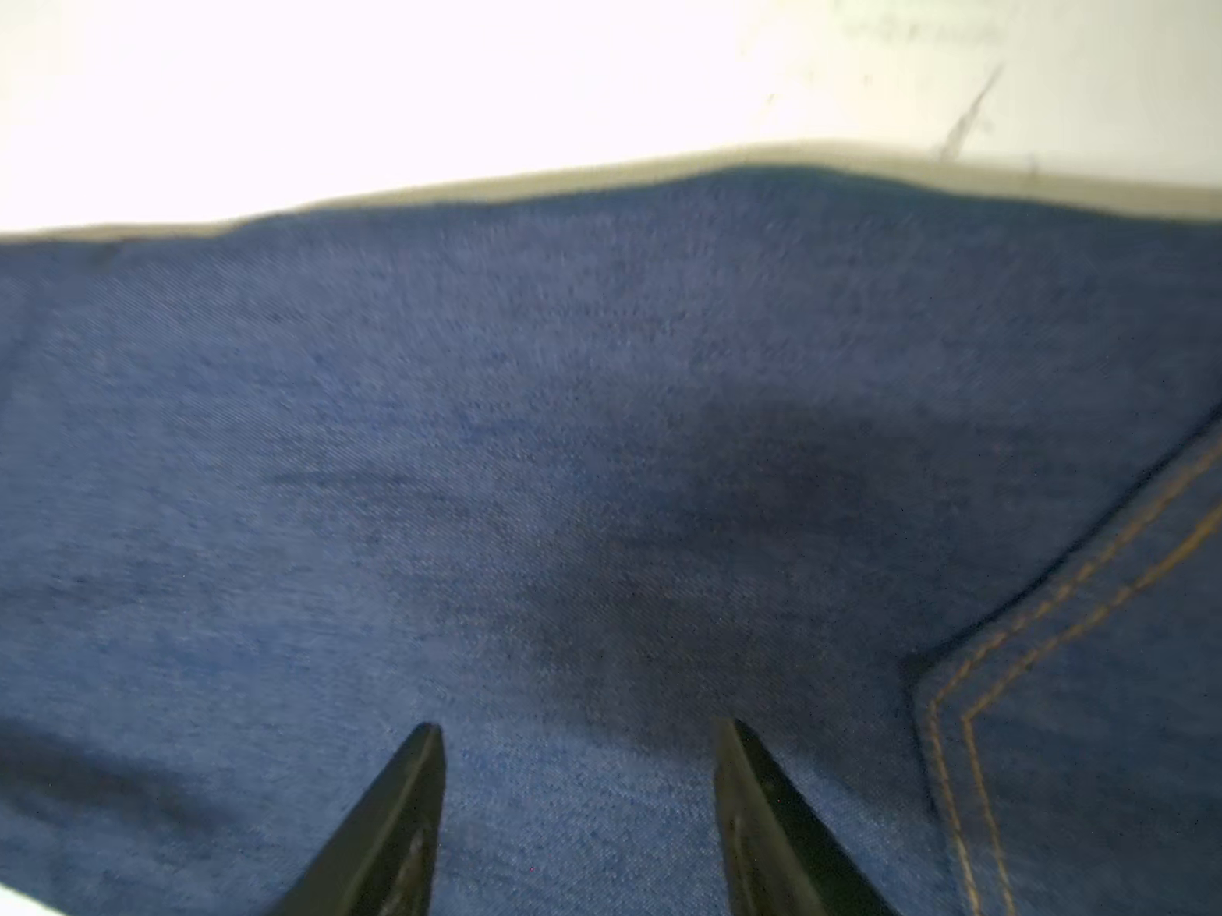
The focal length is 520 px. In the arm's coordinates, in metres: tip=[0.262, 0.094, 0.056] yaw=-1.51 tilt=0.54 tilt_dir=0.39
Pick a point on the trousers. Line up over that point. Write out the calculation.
Trousers: at (459, 445)
Where the gripper would land: (599, 675)
Offset right in the image ≈ -0.037 m
Offset up in the image ≈ 0.054 m
Image right, in the arm's axes = (cos(yaw), sin(yaw)) = (cos(-1.51), sin(-1.51)) = (0.061, -0.998)
Image up, in the arm's axes = (-sin(yaw), cos(yaw)) = (0.998, 0.061)
Move = offset right · image right + offset up · image up = -0.037 · (0.061, -0.998) + 0.054 · (0.998, 0.061) = (0.052, 0.040) m
Goal = tip + move = (0.262, 0.094) + (0.052, 0.040) = (0.314, 0.134) m
Length of the move = √(0.052² + 0.040²) = 0.066 m
Lined up already (within 0.02 m)? 0.066 ≥ 0.02, so no
